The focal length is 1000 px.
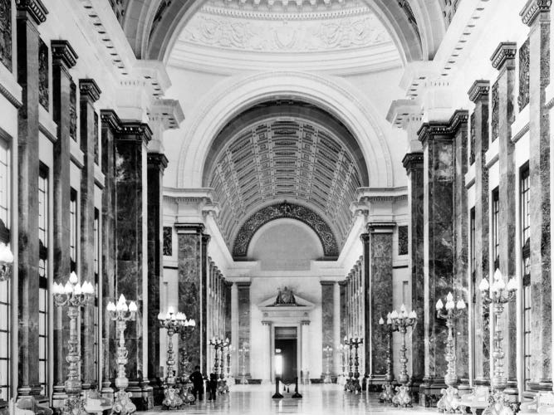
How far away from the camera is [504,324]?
21.2 meters

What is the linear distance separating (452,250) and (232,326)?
4952 centimetres

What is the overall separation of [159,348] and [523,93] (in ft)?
50.6

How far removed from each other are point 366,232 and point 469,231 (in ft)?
67.0

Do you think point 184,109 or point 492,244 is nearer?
point 492,244

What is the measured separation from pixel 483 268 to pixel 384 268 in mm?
20432

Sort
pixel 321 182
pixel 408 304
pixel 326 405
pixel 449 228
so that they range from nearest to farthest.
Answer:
1. pixel 449 228
2. pixel 326 405
3. pixel 408 304
4. pixel 321 182

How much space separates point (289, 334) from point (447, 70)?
2023 inches

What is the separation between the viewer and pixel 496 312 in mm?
18051

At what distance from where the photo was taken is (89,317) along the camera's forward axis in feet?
77.5

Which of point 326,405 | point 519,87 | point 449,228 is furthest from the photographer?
point 326,405

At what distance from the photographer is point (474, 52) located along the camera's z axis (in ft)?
82.1

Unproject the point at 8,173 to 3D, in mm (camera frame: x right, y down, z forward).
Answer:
(-4667, -585, 17518)

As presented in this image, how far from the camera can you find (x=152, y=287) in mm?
30590

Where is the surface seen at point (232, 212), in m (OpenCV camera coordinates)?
(-3.16, 0.32, 70.77)

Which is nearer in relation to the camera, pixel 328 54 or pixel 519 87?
pixel 519 87

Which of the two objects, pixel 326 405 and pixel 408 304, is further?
pixel 408 304

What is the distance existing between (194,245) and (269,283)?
109ft

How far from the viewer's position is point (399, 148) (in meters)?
46.3

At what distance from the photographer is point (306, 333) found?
76.2 m

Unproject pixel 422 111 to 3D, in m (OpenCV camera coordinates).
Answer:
(4.40, -2.91, 30.42)

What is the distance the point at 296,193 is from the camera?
73929 mm

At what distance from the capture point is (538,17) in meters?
17.8
